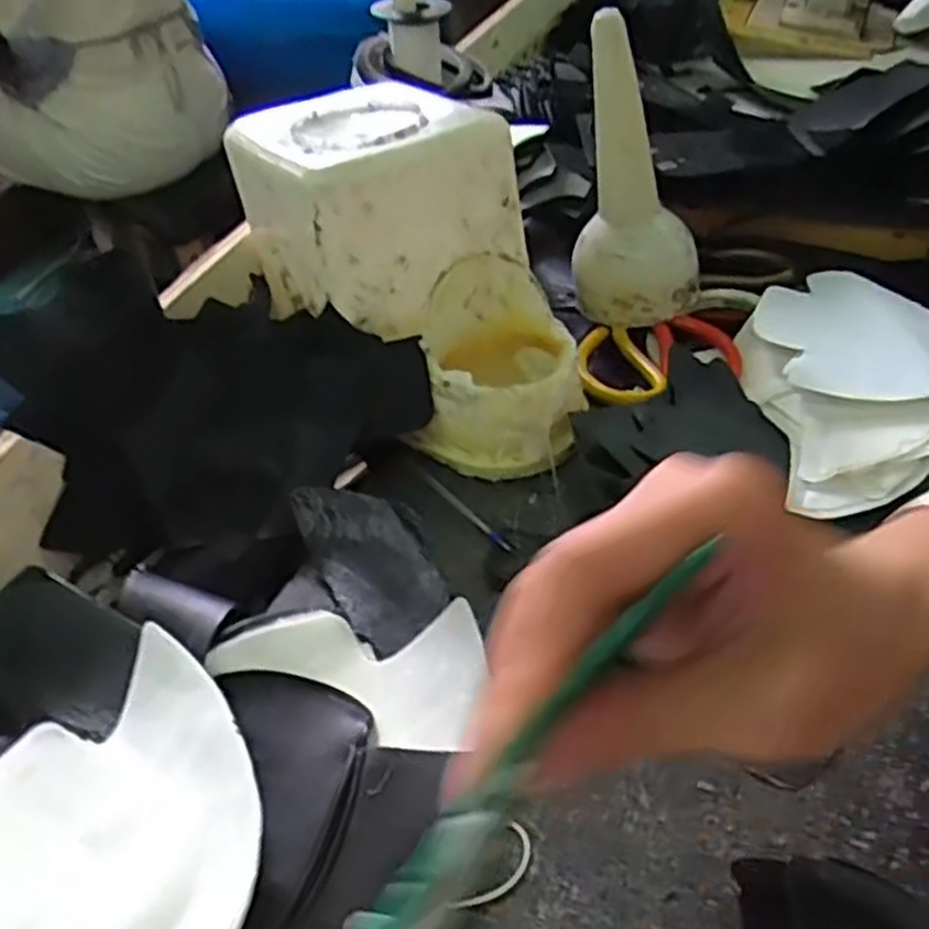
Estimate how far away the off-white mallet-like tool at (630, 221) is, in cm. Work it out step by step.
Opposite edges: (598, 11), (654, 325)
Real size parallel to the image plane ~ 21.7 cm
Apparent size = sqrt((654 - 598)**2 + (325 - 11)**2) = 319 px
Focal length ~ 850 px
Depth = focal length * real size / apparent size = 850 * 21.7 / 319 = 57.8 cm
